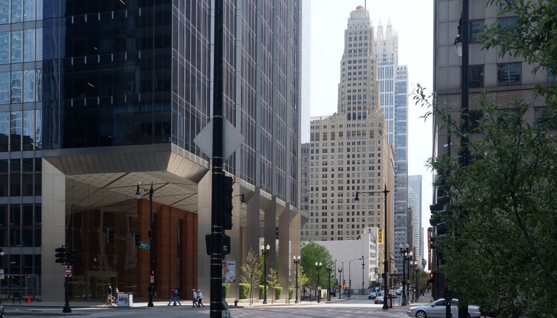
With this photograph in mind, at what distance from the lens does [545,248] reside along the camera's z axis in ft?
29.6

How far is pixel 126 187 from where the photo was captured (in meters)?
71.5

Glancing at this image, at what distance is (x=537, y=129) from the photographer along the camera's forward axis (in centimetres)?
885

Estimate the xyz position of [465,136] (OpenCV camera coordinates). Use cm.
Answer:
(285, -34, 1048)

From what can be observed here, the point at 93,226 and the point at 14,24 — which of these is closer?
the point at 14,24

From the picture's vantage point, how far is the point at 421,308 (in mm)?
46219

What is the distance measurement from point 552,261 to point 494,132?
1.84m

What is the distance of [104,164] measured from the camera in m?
59.8

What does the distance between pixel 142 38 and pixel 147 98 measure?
5287 mm

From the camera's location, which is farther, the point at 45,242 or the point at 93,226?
the point at 93,226

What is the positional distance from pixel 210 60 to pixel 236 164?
11.8 meters

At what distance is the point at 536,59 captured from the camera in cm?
823

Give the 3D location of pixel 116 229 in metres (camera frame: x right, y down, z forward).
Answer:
(-18.19, 7.95, 77.38)

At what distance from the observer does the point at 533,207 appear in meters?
8.48

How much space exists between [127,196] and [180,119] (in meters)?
21.0

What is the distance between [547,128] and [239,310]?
4911 cm

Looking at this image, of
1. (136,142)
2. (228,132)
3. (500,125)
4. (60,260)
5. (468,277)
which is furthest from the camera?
(136,142)

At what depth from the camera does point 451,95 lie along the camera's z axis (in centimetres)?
6216

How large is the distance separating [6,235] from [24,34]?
17.7m

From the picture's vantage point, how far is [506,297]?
17.5 meters

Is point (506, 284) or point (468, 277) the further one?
point (468, 277)

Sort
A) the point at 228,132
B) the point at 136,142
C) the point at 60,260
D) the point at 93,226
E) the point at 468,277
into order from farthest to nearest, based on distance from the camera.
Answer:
the point at 93,226 → the point at 136,142 → the point at 60,260 → the point at 468,277 → the point at 228,132

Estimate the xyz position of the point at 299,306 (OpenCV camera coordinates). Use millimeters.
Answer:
(2254, 15519, 72188)
